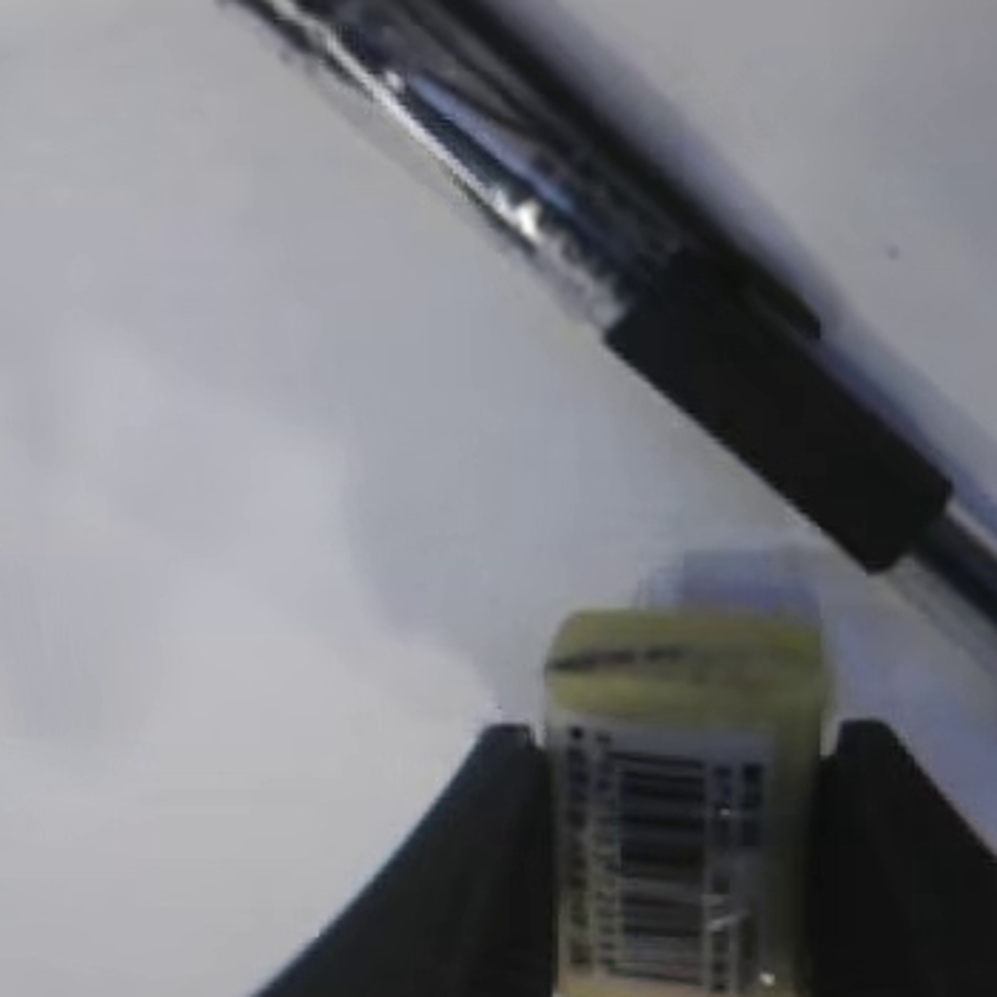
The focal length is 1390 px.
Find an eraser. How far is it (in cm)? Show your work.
Location: (679, 847)
Edge pixels: (554, 800), (807, 819)
Size in pixels = √((807 - 554)² + (819 - 800)²) = 254 px
Actual size ≈ 1.9 cm
Depth = focal length × actual size / size in pixels = 1390 × 1.9 / 254 = 10.4 cm
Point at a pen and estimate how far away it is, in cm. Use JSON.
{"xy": [912, 531], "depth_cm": 11.5}
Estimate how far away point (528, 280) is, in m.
0.120
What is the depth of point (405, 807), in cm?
14.2
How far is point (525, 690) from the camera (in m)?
0.135
